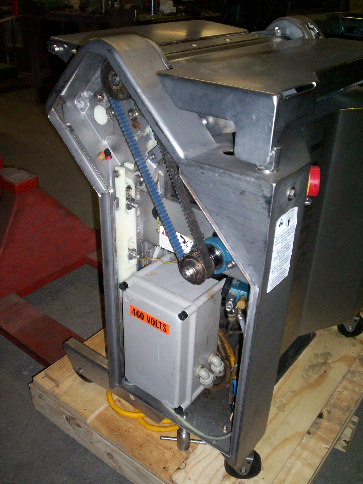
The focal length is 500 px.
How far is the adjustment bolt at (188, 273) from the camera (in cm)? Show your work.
Edge pixels: (187, 264), (187, 280)
Physical size ≈ 3.2 cm
Size in pixels = 280 − 264 = 16 px
Distance from the camera = focal length × physical size / size in pixels = 500 × 3.2 / 16 = 100.0 cm
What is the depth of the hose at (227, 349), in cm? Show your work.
Edge pixels: (219, 327), (234, 364)
Physical size ≈ 9.5 cm
Size in pixels = √((234 − 219)² + (364 − 327)²) = 40 px
Distance from the camera = focal length × physical size / size in pixels = 500 × 9.5 / 40 = 118.8 cm
